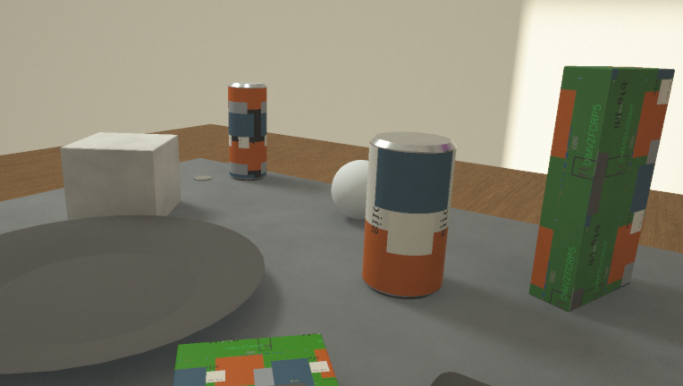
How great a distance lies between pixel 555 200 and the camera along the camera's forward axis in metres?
0.389

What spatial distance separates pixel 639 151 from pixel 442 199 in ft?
0.514

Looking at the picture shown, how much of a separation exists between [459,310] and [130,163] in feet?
1.129

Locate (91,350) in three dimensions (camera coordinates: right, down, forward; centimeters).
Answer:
(-14.6, 9.2, 29.8)

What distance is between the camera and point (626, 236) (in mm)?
418

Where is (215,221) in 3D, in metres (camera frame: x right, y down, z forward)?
(-0.137, 0.031, 0.555)

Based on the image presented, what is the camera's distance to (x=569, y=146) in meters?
0.375

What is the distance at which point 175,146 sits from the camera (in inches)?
23.13

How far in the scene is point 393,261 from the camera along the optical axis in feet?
1.282

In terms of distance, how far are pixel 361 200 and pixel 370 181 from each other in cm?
15.0

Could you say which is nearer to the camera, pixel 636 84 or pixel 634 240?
pixel 636 84

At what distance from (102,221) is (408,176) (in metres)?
0.301

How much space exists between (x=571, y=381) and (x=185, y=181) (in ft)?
1.776

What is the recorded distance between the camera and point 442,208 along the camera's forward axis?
15.22 inches

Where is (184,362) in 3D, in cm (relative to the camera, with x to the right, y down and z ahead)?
(-8.2, 8.8, 26.6)

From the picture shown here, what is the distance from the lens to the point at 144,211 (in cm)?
52.4

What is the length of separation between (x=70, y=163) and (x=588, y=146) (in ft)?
1.533

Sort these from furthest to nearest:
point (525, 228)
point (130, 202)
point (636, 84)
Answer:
1. point (525, 228)
2. point (130, 202)
3. point (636, 84)

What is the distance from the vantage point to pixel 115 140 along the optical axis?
0.546 meters

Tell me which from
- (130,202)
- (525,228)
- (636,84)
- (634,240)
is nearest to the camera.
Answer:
(636,84)

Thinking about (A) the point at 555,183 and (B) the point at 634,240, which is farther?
(B) the point at 634,240

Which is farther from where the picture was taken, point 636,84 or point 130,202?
point 130,202

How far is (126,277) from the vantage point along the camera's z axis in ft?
1.336
